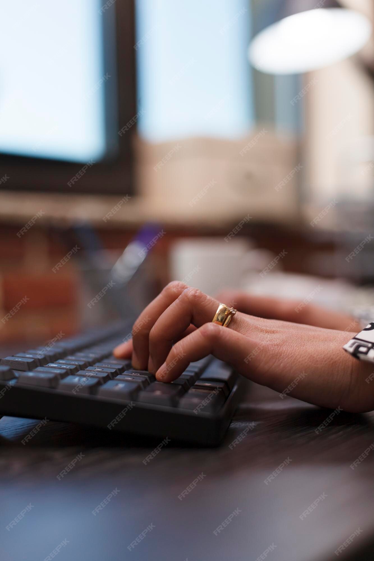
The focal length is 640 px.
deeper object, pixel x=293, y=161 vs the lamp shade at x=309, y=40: pixel x=293, y=161
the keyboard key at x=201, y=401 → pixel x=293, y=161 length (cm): 74.9
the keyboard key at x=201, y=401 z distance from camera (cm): 27.2
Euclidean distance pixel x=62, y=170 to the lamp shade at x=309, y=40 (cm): 31.0
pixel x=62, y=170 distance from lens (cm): 73.0
